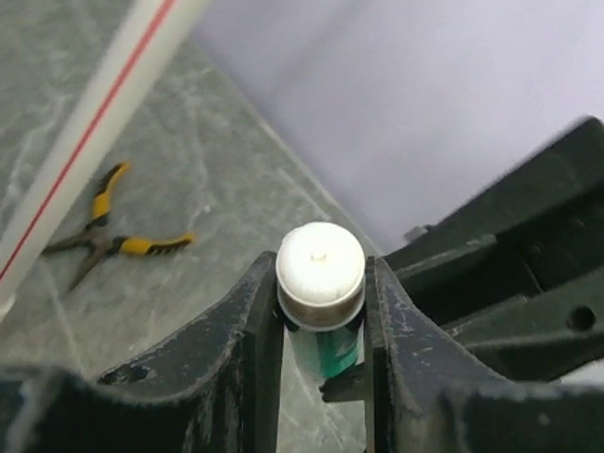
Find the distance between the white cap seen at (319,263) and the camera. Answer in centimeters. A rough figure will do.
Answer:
It's about 12 cm away.
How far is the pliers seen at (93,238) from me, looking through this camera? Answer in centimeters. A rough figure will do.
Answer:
The depth is 56 cm.
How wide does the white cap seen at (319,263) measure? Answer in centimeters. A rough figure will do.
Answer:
About 2 cm across.
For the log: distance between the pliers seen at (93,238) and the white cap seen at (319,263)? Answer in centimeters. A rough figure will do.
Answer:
Around 50 cm, point to point.
